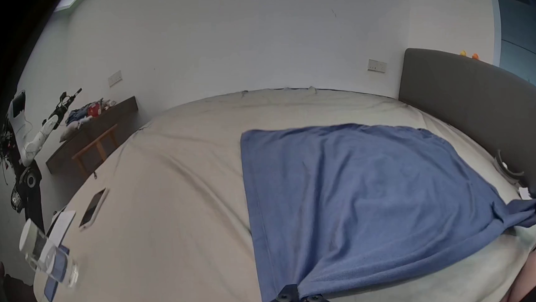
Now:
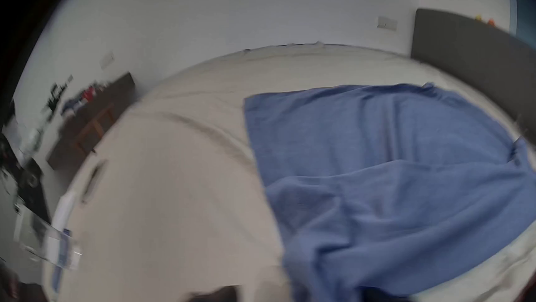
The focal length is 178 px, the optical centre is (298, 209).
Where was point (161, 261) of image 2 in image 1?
[158, 299]
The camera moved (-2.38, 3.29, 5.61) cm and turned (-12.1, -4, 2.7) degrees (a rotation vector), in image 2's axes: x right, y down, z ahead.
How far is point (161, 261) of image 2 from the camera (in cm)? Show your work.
In image 1: (158, 299)
Lens distortion: too large to triangulate
Depth by eye ≈ 14.0 cm
